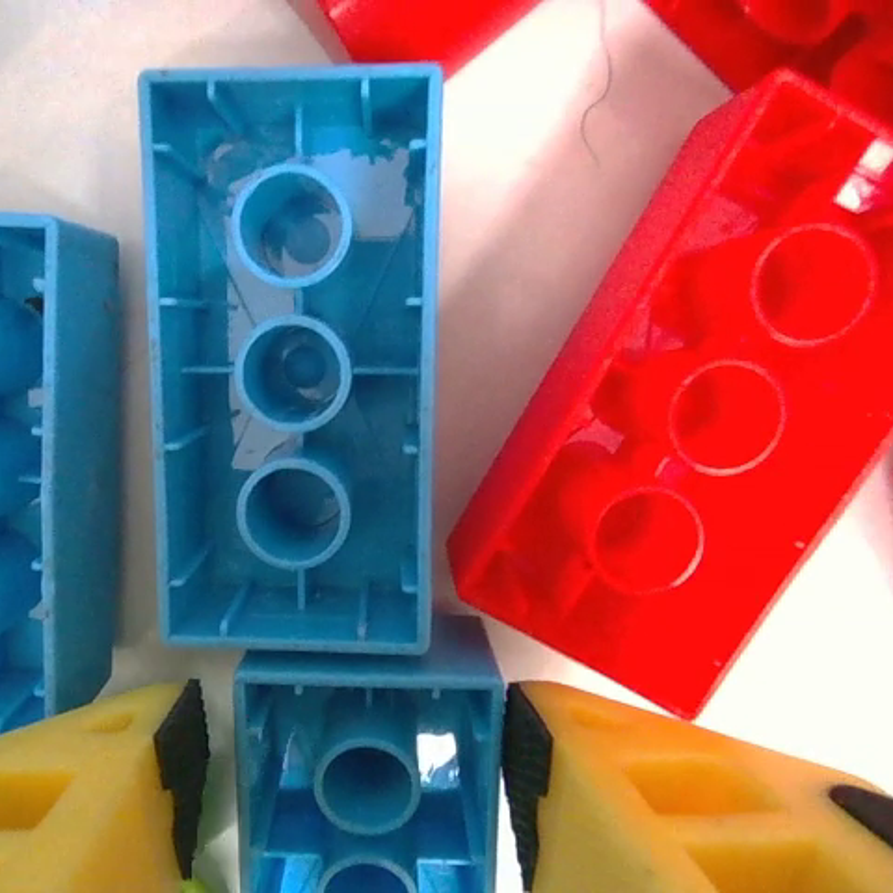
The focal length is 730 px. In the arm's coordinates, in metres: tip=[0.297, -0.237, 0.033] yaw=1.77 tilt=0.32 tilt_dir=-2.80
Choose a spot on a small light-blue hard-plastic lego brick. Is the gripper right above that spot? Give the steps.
Small light-blue hard-plastic lego brick: pixel (367, 782)
Going straight down, the gripper lands at: (351, 717)
Gap right in the image ≈ 0.002 m
Gap up in the image ≈ -0.009 m
Image right, in the arm's axes = (cos(yaw), sin(yaw)) = (cos(1.77), sin(1.77)) = (-0.198, 0.980)
Image up, in the arm's axes = (-sin(yaw), cos(yaw)) = (-0.980, -0.198)
Move = gap right × image right + gap up × image up = 0.002 × (-0.198, 0.980) + (-0.009) × (-0.980, -0.198) = (0.008, 0.004) m
New position = tip + move = (0.297, -0.237) + (0.008, 0.004) = (0.305, -0.233) m
Distance to move = √(0.008² + 0.004²) = 0.009 m
Lined up (within 0.02 m)? 0.009 < 0.02, so yes
